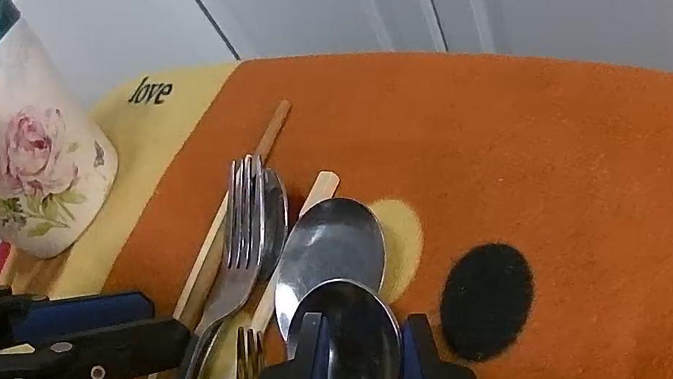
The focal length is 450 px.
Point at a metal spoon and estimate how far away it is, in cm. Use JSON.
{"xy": [336, 241], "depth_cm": 14.3}
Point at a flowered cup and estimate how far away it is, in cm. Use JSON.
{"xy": [12, 154], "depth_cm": 17.9}
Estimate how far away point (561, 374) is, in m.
0.107
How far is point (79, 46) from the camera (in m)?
0.587
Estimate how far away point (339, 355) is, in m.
0.120
